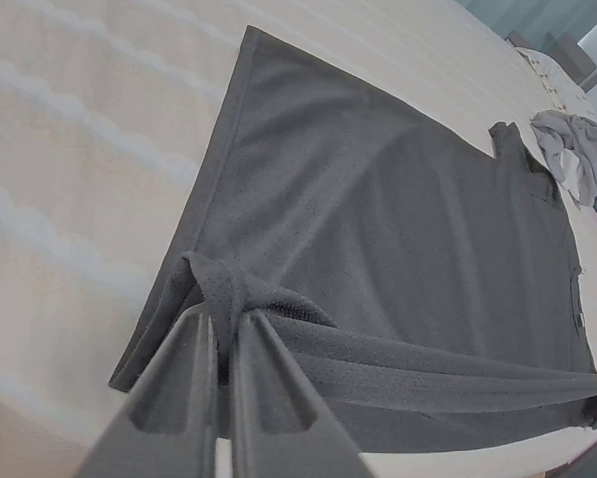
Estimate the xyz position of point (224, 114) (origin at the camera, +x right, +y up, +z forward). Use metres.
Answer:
(-0.053, 0.090, 0.214)

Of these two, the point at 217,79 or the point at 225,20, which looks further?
the point at 225,20

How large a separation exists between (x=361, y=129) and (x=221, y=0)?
207mm

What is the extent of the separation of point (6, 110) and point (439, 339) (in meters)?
0.342

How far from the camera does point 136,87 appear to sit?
0.183 m

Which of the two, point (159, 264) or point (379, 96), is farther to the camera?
point (379, 96)

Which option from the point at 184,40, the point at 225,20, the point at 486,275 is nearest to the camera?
the point at 184,40

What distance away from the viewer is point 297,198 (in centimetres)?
21.9

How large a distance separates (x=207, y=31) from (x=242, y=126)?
11.8 centimetres

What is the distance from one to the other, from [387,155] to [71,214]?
0.853 feet

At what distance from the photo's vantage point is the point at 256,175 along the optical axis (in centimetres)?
20.8

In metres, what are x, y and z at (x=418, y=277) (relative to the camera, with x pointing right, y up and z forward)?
(0.093, -0.032, 0.254)

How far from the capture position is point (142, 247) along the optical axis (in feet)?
0.515

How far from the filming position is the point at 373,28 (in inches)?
16.70

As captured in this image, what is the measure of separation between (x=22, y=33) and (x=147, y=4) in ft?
0.403

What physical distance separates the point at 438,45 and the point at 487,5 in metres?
1.285

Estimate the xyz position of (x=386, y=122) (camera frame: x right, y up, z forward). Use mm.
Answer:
(93, 113, 308)

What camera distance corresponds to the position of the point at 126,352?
0.449 ft

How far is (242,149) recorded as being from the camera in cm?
21.0

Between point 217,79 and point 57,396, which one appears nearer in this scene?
point 57,396

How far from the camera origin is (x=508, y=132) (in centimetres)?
46.5

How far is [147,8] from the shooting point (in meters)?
0.212

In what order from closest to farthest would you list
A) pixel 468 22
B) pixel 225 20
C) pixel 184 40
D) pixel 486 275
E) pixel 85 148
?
pixel 85 148
pixel 184 40
pixel 225 20
pixel 486 275
pixel 468 22
